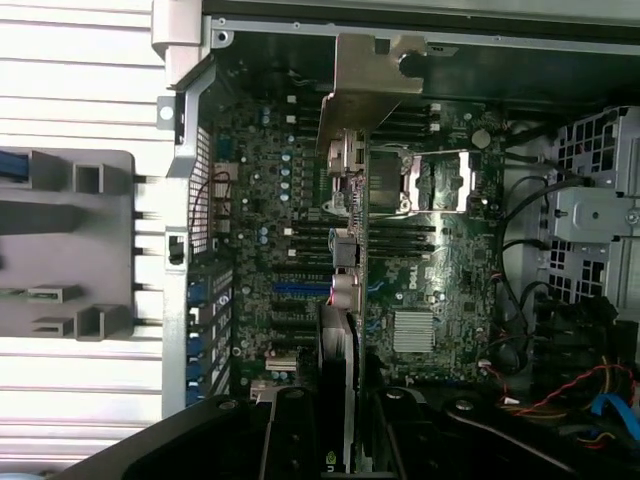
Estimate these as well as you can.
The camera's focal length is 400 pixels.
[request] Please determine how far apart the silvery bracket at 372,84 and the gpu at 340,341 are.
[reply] 8.2 cm
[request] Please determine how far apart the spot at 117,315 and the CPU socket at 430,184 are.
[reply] 36.3 cm
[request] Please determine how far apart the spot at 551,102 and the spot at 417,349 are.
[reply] 29.6 cm
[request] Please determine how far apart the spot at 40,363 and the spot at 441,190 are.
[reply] 48.7 cm
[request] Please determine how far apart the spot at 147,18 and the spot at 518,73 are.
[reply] 37.9 cm
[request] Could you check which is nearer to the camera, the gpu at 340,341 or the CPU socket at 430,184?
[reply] the gpu
